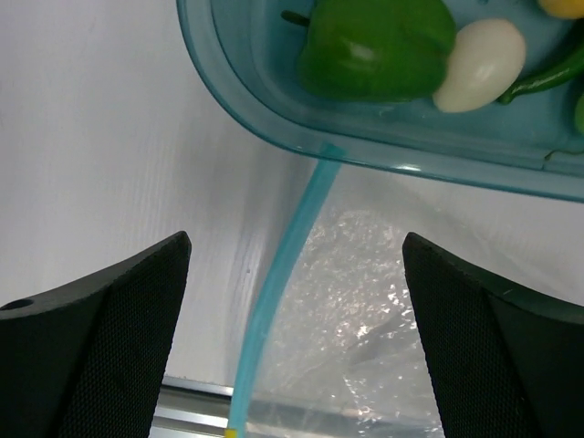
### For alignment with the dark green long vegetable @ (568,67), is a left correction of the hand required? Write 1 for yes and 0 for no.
0

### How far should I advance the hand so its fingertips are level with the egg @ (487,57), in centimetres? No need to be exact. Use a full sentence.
The remaining forward travel before the fingers are even with the egg @ (487,57) is 12 centimetres.

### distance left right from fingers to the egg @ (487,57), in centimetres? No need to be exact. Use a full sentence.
I need to move sideways to line up with the egg @ (487,57), and the move is 12 centimetres to the right.

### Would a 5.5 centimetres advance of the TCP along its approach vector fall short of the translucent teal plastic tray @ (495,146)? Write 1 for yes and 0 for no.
1

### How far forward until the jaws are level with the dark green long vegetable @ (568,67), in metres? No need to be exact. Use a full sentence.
Ignoring sideways offset, the dark green long vegetable @ (568,67) is ahead of the fingertips along the gripper's pointing direction by 0.14 metres.

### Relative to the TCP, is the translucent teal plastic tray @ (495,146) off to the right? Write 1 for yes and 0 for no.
1

